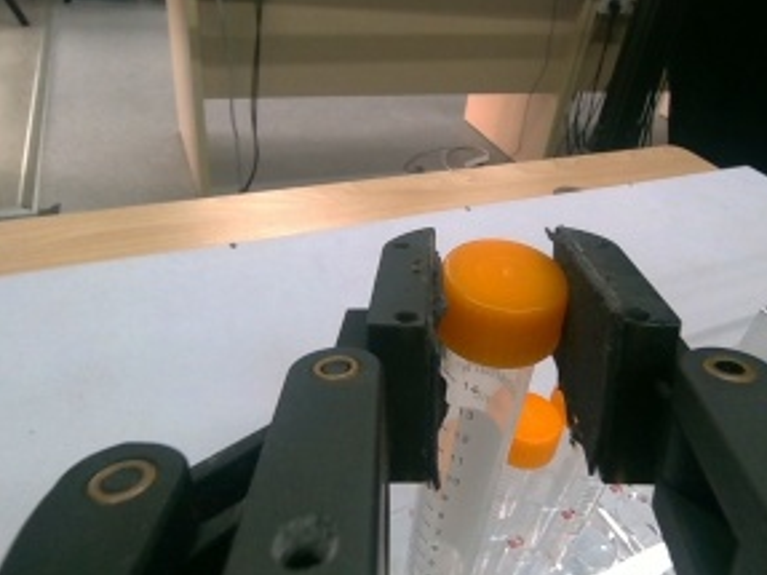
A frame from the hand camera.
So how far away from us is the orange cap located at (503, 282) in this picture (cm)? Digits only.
10.1
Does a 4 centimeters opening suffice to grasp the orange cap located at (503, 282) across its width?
Yep
